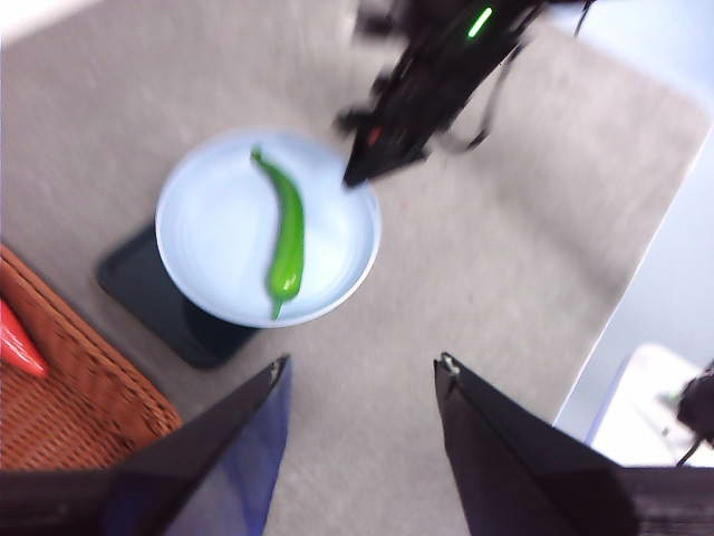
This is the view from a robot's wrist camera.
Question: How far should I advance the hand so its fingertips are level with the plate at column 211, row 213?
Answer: 0.366 m

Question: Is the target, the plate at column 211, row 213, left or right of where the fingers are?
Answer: left

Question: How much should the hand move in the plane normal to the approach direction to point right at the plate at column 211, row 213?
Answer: left 0.150 m, down 0.051 m

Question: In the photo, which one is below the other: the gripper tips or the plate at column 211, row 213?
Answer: the gripper tips

